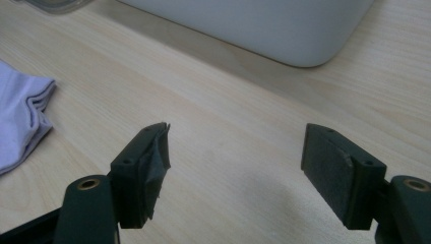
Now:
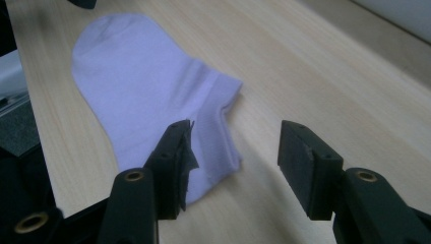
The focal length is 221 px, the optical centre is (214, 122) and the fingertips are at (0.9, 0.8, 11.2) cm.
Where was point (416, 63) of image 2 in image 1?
[174, 38]
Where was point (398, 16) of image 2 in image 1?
[160, 12]
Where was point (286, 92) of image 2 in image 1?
[91, 78]
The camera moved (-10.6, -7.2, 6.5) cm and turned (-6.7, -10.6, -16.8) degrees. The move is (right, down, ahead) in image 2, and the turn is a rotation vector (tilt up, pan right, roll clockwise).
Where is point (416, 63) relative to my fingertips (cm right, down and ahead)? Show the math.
Match in image 1: (174, 38)
Lens distortion: small
Corrected for the turn = (174, 38) rotated by (6.7, 10.6, 16.8) degrees = (245, 5)
Parallax in x = 245 - 416 = -171 px
Pixels from centre = 245 - 214 = 31 px
Depth = (focal length × move right - pixels from centre × move ahead) / parallax = (221 × (-10.6) - 31 × 6.5) / (-171) = (-2342.6 - 201.5) / (-171) = -2544.1 / (-171) = 14.9 cm
Right of the camera = (x - centre x) × depth / focal length = (416 - 214) × 14.9 / 221 = 13.6 cm
Down from the camera = (y - centre y) × depth / focal length = (63 - 122) × 14.9 / 221 = -4.0 cm
From the fingertips = (right, down, depth) - fingertips = (13.6, -4.0, 14.9) - (0.9, 0.8, 11.2) = (12.7, -4.8, 3.7) cm
If I closed now, would that point be between the fingertips? no
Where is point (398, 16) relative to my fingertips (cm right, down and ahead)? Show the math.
Match in image 1: (160, 12)
Lens distortion: small
Corrected for the turn = (160, 12) rotated by (6.7, 10.6, 16.8) degrees = (239, -26)
Parallax in x = 239 - 398 = -159 px
Pixels from centre = 239 - 214 = 25 px
Depth = (focal length × move right - pixels from centre × move ahead) / parallax = (221 × (-10.6) - 25 × 6.5) / (-159) = (-2342.6 - 162.5) / (-159) = -2505.1 / (-159) = 15.8 cm
Right of the camera = (x - centre x) × depth / focal length = (398 - 214) × 15.8 / 221 = 13.2 cm
Down from the camera = (y - centre y) × depth / focal length = (16 - 122) × 15.8 / 221 = -7.6 cm
From the fingertips = (right, down, depth) - fingertips = (13.2, -7.6, 15.8) - (0.9, 0.8, 11.2) = (12.3, -8.4, 4.6) cm
If I closed now, would that point be between the fingertips? no
